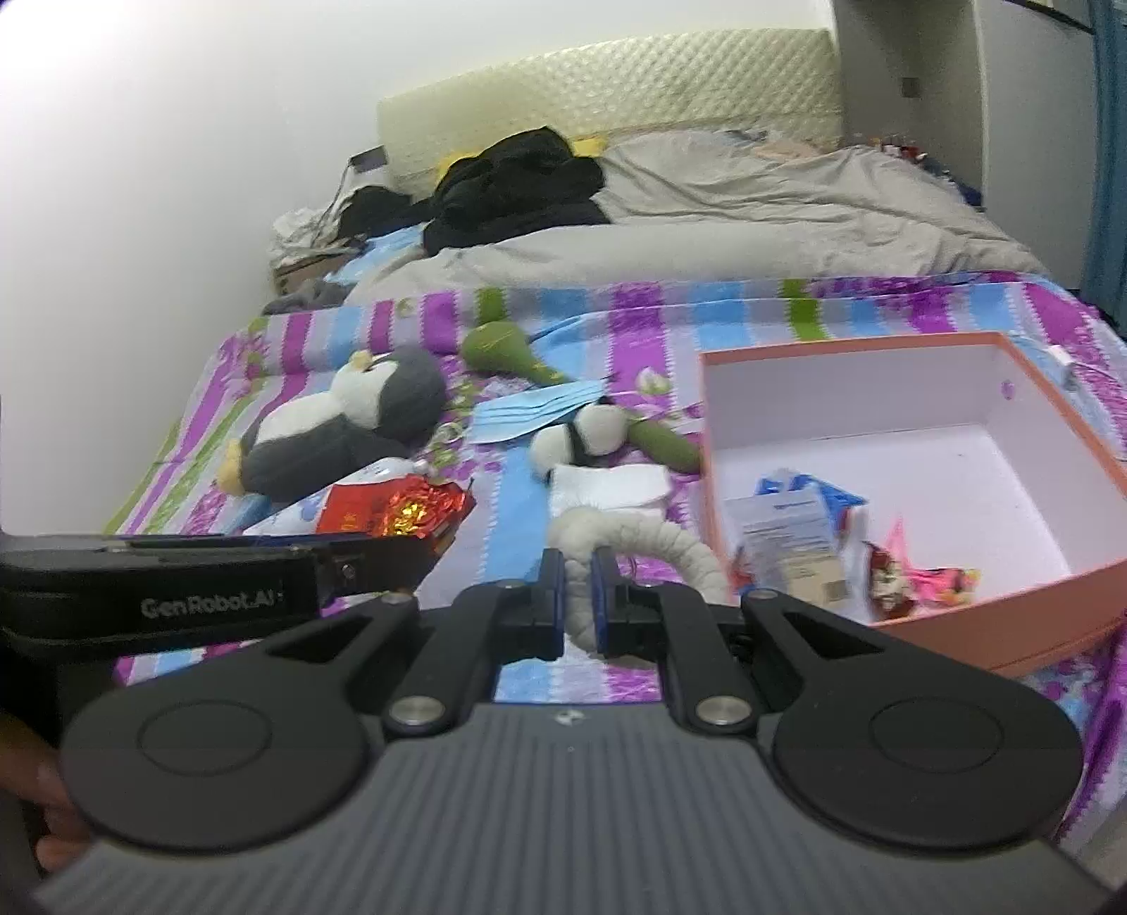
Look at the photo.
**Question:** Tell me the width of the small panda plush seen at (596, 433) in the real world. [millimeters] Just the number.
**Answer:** 51

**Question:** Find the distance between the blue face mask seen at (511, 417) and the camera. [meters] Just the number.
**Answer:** 0.638

